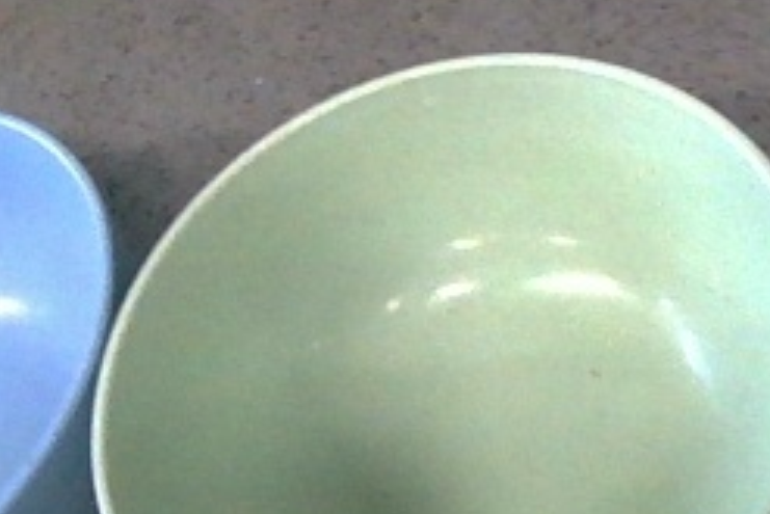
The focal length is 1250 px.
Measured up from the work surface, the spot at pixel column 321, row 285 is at 2.9 cm.
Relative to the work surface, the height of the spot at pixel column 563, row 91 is 5.1 cm.
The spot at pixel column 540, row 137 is 4.1 cm above the work surface.
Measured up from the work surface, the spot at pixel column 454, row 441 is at 0.0 cm.
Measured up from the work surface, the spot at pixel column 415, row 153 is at 4.2 cm.
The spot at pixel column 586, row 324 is 0.0 cm above the work surface.
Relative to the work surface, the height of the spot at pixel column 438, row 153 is 4.0 cm.
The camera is 23.5 cm above the work surface.
